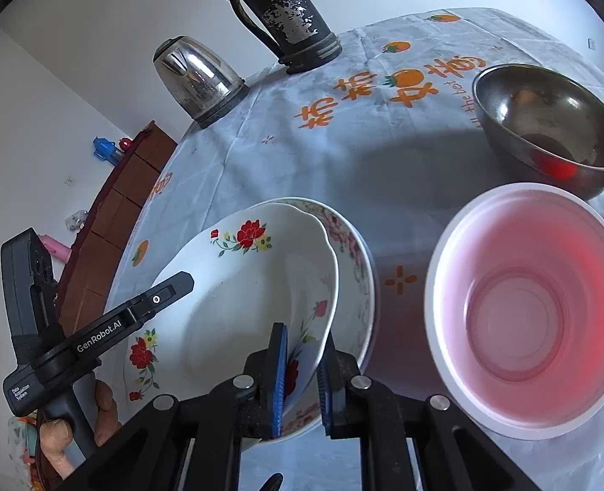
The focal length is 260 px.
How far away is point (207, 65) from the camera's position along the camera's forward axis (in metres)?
0.466

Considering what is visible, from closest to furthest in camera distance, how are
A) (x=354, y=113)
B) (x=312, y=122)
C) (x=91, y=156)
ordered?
(x=354, y=113), (x=312, y=122), (x=91, y=156)

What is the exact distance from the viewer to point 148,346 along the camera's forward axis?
165 mm

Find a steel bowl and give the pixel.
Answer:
[549, 121]

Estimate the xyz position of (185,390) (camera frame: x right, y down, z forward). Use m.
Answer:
(-0.081, 0.099, 0.146)

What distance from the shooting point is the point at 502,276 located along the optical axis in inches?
4.79

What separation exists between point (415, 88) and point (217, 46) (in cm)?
184.0

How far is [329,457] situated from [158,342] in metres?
0.148

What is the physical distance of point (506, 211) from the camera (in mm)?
100

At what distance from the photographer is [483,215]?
104 millimetres

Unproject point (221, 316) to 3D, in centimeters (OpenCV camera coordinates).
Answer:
(-5.6, 4.8, 16.9)

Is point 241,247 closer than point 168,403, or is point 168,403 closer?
point 168,403

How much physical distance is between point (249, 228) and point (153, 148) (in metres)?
2.433

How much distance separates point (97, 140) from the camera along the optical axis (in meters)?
1.777

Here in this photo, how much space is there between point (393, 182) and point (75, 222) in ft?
7.999

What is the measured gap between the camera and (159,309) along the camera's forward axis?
165 mm

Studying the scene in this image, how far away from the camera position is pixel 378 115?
0.255m

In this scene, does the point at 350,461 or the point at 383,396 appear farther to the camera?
the point at 350,461
